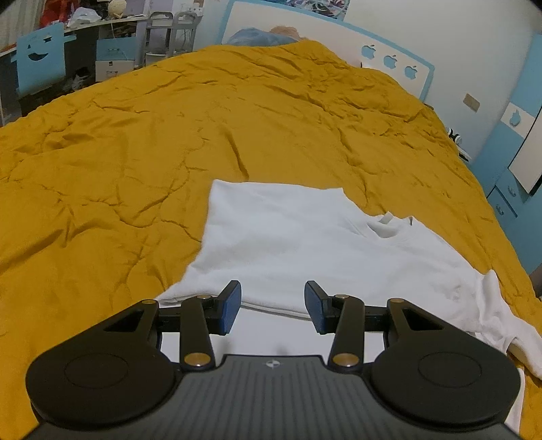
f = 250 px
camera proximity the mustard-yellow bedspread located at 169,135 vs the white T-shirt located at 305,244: The white T-shirt
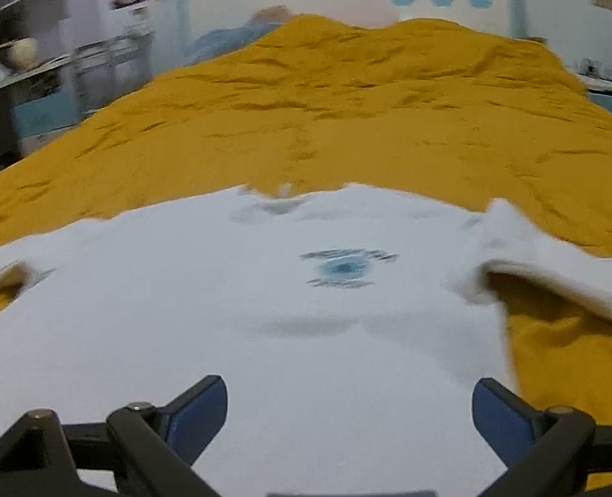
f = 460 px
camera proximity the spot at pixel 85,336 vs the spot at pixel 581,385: The spot at pixel 581,385
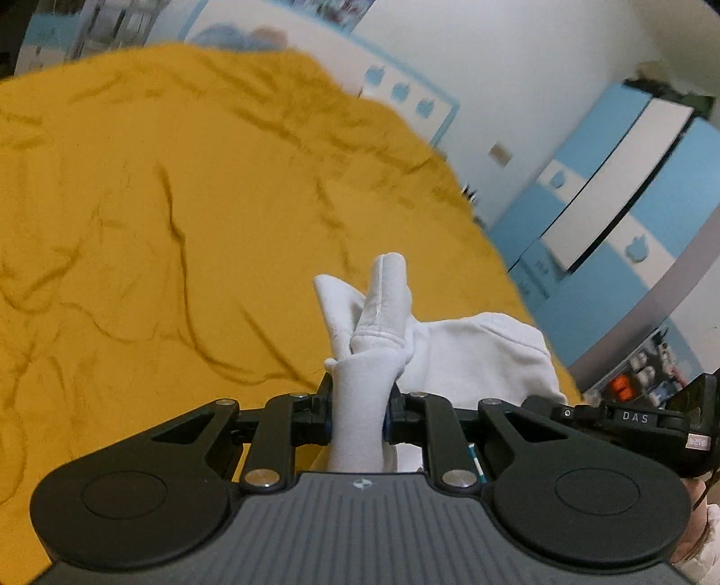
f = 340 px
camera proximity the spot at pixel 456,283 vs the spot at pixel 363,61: The spot at pixel 456,283
